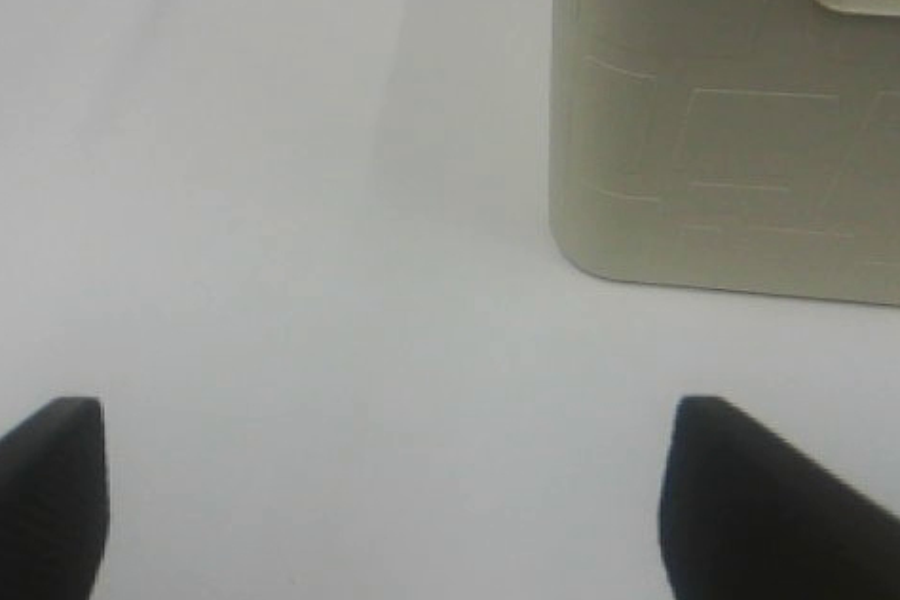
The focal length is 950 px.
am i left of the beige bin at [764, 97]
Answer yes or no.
Yes
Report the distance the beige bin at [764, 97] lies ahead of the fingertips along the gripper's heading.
The beige bin at [764, 97] is 212 millimeters ahead.
